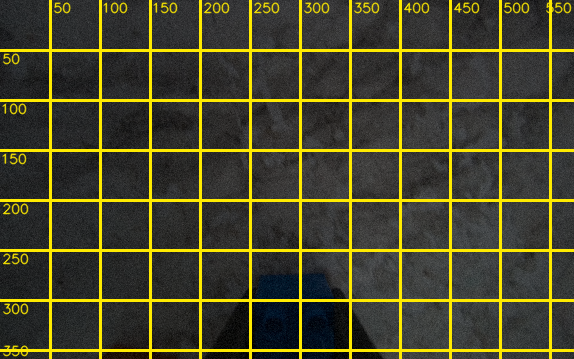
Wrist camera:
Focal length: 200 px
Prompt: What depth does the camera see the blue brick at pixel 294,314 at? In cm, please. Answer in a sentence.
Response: The camera's distance to the blue brick at pixel 294,314 comes out to 7.7 centimetres.

